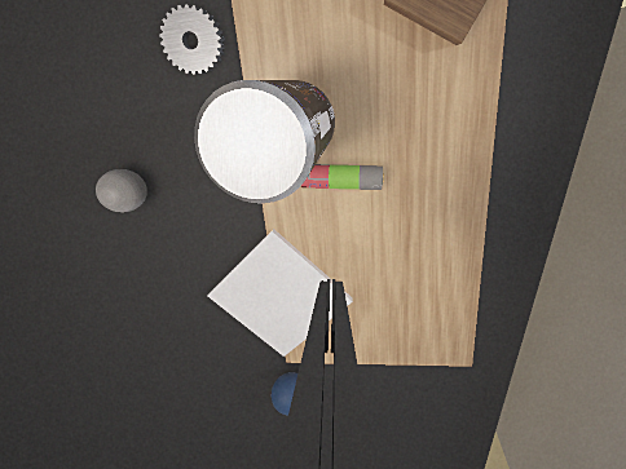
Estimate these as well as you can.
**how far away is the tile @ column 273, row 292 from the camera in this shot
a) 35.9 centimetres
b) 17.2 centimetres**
a) 35.9 centimetres

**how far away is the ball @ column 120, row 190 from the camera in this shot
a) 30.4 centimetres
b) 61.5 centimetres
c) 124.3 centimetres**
a) 30.4 centimetres

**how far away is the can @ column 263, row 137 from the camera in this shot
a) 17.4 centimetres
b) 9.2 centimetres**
a) 17.4 centimetres

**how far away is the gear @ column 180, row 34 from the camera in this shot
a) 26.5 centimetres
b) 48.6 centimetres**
a) 26.5 centimetres

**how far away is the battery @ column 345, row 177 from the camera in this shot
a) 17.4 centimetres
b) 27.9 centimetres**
b) 27.9 centimetres

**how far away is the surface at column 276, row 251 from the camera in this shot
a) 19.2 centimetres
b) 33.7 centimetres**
b) 33.7 centimetres

